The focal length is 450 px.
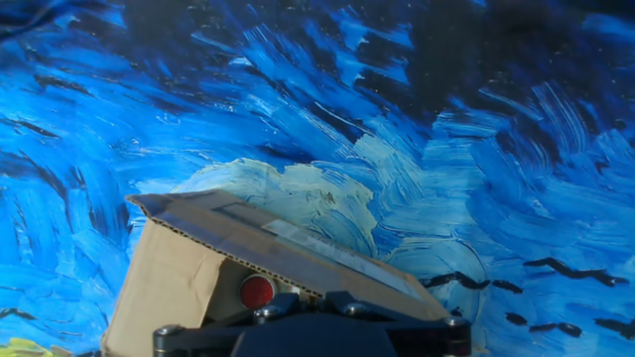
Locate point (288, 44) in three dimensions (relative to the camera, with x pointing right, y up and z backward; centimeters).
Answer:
(-3.1, 12.4, -42.6)

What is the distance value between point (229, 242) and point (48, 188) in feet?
0.90

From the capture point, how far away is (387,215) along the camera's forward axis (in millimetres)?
422

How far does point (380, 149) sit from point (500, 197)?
0.393 ft

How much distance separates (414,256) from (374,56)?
19.2 cm

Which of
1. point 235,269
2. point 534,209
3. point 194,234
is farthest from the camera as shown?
point 534,209

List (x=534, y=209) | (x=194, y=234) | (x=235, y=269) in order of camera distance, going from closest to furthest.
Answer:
(x=194, y=234) → (x=235, y=269) → (x=534, y=209)

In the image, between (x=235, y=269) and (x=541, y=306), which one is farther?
(x=541, y=306)

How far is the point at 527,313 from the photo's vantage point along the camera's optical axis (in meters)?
0.42

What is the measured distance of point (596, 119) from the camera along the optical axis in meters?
0.42

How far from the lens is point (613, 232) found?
415mm

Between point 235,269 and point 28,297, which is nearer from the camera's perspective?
point 235,269

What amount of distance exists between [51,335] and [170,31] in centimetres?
31.2

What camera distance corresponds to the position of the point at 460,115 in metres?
0.42

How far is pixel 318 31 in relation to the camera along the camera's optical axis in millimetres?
425

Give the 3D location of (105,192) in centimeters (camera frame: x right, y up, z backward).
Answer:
(-20.4, -1.7, -42.9)

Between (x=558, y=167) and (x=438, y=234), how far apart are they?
127 mm

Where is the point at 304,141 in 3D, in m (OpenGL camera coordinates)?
(-0.016, 0.032, -0.425)

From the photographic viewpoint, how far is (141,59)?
0.43 m

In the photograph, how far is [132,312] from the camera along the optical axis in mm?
289

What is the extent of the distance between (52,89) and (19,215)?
4.92 inches

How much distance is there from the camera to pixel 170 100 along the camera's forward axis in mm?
429

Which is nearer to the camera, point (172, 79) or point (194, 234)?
point (194, 234)
